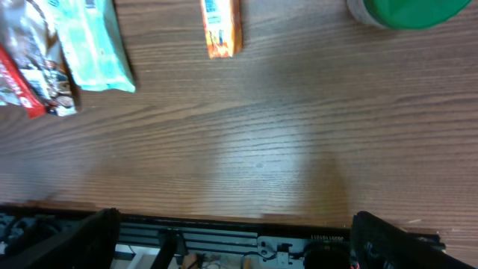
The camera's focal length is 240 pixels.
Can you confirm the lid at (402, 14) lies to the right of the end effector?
yep
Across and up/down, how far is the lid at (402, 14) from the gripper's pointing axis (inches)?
In the gripper's frame, pointing the fingers straight at the lid at (402, 14) calls for a shift of 4.3 in to the right and 3.0 in up.
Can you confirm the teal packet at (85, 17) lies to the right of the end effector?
nope
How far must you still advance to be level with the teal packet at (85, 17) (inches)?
8.9 in or so.
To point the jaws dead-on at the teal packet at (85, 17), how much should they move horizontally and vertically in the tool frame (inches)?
Move 6.7 in to the left and 3.1 in up.
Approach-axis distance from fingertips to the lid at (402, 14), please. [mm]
107 mm from the fingertips.
